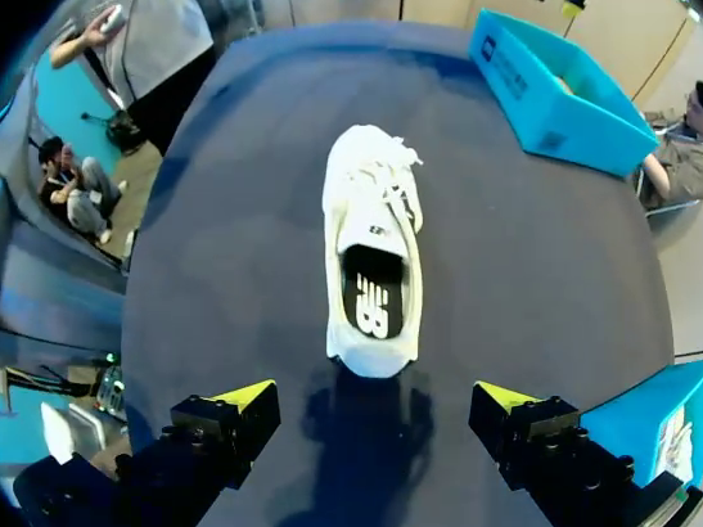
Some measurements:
<question>Find the depth of the spot at column 537, row 373. Report lengths in centimetres. Roughly is fine. Answer in a sentence.</question>
<answer>Looking through the camera, the spot at column 537, row 373 is about 24 cm away.</answer>
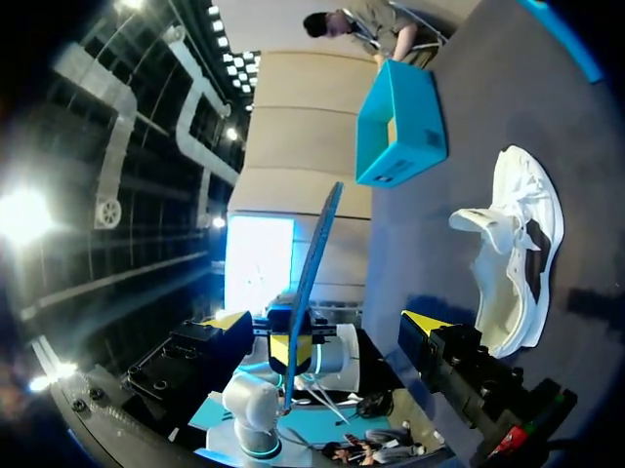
<question>Find the depth of the spot at column 473, row 136. Report lengths in centimetres. Roughly is fine. Answer in a sentence.</question>
<answer>Looking through the camera, the spot at column 473, row 136 is about 30 cm away.</answer>
